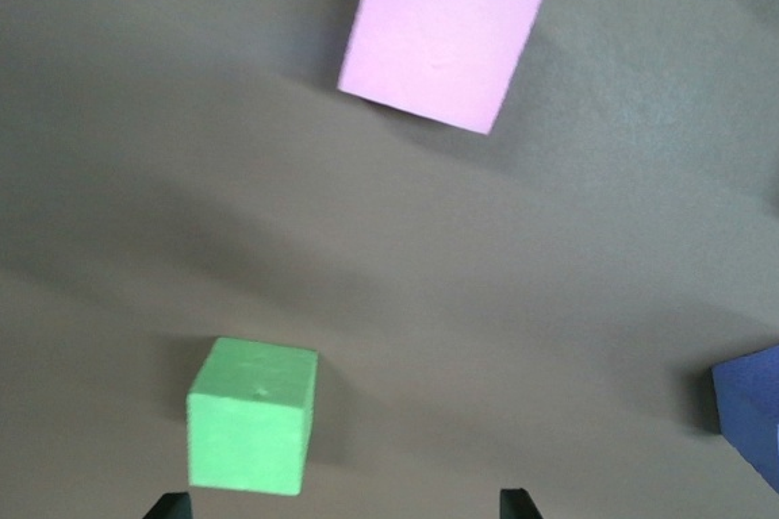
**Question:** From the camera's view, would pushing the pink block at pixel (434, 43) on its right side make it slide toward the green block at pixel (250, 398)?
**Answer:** yes

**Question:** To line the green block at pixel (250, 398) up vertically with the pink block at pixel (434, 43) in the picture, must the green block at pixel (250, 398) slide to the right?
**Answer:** yes

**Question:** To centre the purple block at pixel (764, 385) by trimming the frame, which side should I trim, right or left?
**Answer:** left

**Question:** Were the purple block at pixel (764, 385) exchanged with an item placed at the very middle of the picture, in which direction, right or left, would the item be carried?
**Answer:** right

